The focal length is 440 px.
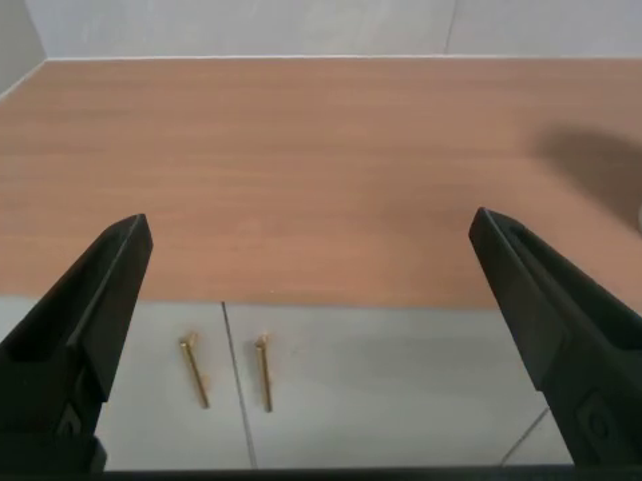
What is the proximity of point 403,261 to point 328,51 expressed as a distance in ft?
1.88

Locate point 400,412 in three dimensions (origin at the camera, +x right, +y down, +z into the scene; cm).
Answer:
(11.0, 24.1, 62.0)

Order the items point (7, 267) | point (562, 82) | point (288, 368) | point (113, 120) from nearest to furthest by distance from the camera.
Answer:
point (7, 267) < point (288, 368) < point (113, 120) < point (562, 82)

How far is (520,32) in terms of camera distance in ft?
2.82

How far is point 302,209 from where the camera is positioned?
501mm

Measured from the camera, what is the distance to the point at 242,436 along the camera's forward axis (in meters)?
0.69

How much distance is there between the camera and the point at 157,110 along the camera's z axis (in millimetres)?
675

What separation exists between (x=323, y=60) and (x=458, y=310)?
0.61 meters

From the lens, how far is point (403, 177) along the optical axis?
56.1 centimetres

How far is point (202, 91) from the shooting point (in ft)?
2.41

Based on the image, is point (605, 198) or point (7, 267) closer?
point (7, 267)

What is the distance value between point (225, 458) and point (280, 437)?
0.15m

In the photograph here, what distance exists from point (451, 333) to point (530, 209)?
180 mm

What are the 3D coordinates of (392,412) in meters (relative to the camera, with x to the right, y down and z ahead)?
(0.099, 0.241, 0.620)

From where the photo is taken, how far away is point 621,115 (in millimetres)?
718

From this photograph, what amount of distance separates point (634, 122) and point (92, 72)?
912 millimetres

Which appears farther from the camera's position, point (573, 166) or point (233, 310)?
point (573, 166)

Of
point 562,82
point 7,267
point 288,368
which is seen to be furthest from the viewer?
point 562,82

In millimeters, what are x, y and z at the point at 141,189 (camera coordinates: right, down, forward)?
(-219, -63, 516)

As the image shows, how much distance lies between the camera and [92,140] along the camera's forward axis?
0.60 metres

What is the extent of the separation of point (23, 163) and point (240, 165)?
29.2cm

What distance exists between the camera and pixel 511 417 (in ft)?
2.09

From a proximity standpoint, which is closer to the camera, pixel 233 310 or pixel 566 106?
pixel 233 310
